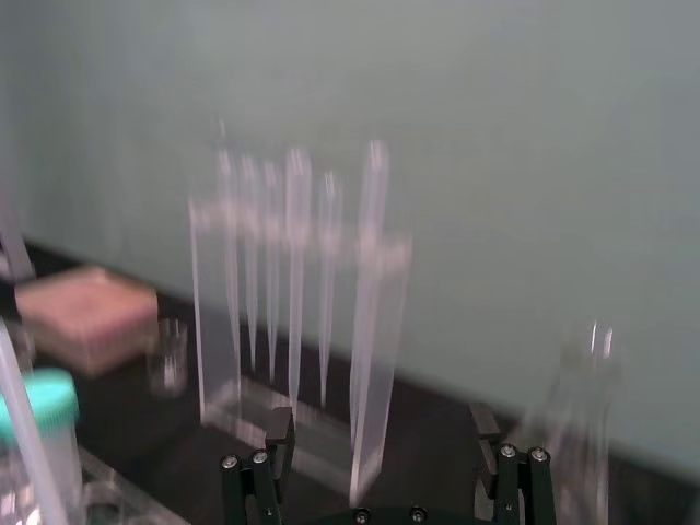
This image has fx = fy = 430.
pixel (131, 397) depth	390 millimeters
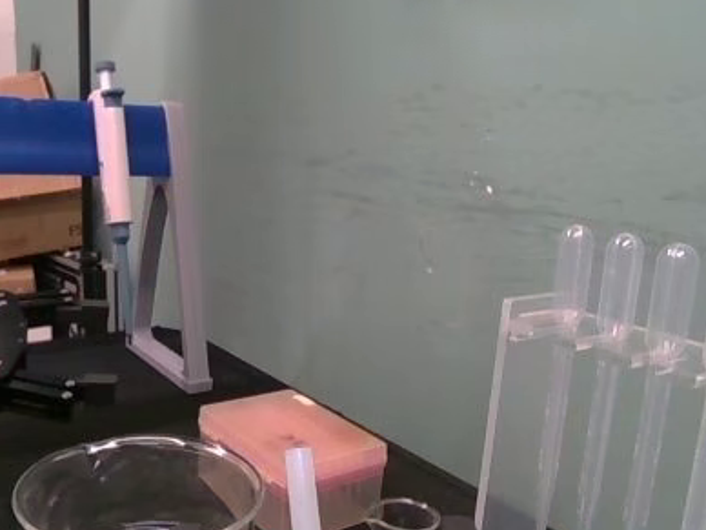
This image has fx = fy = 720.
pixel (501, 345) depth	316 millimeters
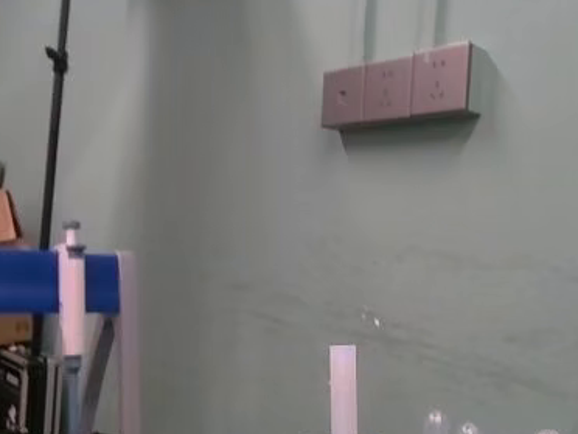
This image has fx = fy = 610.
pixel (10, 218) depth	1771 millimeters
